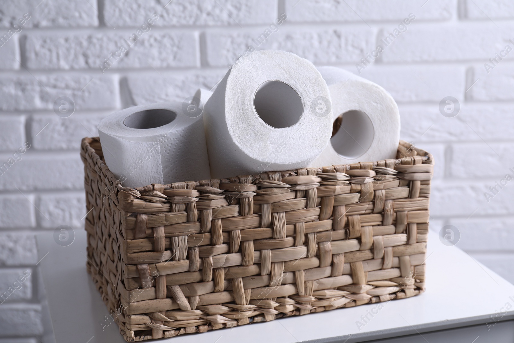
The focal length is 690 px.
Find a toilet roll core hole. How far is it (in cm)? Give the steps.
Position in the image: (149, 119)
Opposite edges: (123, 122), (176, 115)
Size in the image = sqrt((176 - 123)^2 + (122 - 115)^2) = 53 px
Physical size ≈ 4.8 cm
Distance = focal length * physical size / size in the image = 690 * 4.8 / 53 = 62.5 cm
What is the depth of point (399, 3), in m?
0.884
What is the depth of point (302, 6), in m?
0.869
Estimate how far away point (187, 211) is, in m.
0.548
